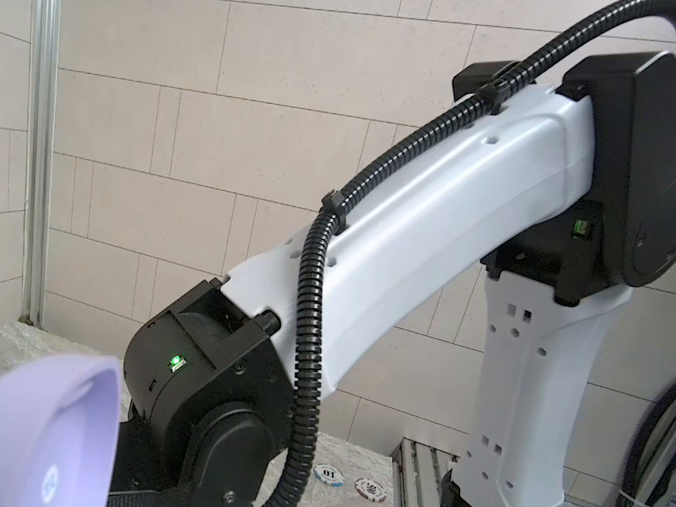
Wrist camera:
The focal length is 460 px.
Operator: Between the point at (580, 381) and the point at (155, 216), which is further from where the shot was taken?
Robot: point at (155, 216)
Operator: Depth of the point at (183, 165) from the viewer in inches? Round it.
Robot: 29
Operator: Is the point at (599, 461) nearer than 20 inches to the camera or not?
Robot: no
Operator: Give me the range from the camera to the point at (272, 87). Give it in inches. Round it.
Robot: 28
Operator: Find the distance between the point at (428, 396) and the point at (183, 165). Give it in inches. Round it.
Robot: 21
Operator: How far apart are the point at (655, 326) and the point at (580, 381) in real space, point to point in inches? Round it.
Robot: 17
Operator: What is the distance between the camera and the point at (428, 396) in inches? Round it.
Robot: 30
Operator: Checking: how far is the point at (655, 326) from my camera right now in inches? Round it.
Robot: 29
